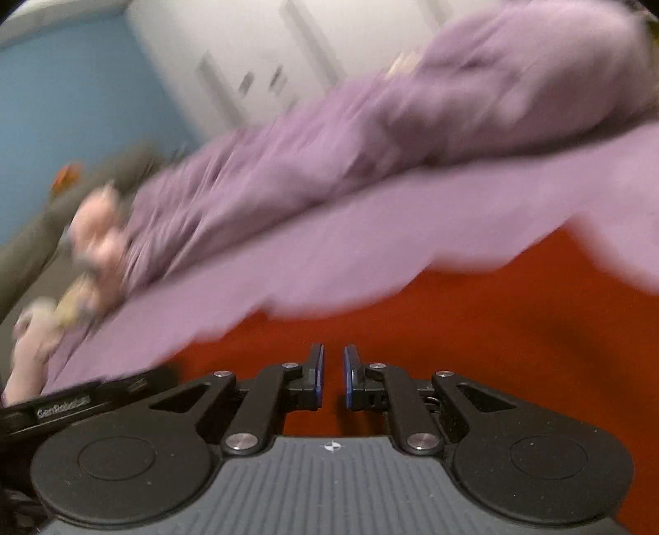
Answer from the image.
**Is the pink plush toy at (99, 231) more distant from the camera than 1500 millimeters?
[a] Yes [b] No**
[b]

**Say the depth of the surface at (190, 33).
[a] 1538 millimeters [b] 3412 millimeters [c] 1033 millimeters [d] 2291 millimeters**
[a]

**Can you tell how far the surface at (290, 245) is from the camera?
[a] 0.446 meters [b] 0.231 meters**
[a]

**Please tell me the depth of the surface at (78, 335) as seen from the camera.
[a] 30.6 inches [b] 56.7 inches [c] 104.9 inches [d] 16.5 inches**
[a]

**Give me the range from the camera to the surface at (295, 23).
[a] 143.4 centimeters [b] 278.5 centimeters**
[a]

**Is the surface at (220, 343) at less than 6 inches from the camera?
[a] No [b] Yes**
[a]

